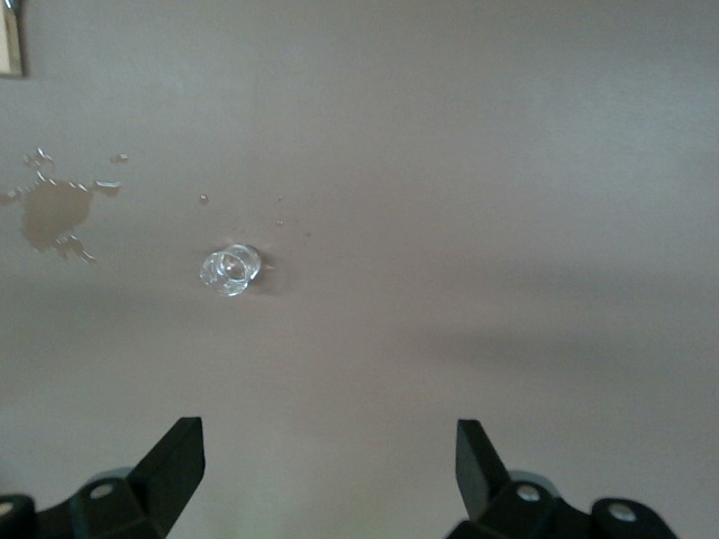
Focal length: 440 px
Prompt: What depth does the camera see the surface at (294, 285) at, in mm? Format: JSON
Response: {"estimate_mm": 512}

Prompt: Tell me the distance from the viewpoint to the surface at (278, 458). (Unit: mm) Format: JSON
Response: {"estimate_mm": 573}

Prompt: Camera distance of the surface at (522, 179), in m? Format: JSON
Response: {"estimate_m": 0.475}

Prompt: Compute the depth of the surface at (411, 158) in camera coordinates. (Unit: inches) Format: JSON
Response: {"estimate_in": 18.6}

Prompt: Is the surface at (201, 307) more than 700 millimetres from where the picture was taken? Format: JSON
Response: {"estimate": false}

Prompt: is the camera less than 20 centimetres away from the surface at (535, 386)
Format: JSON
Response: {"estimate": false}

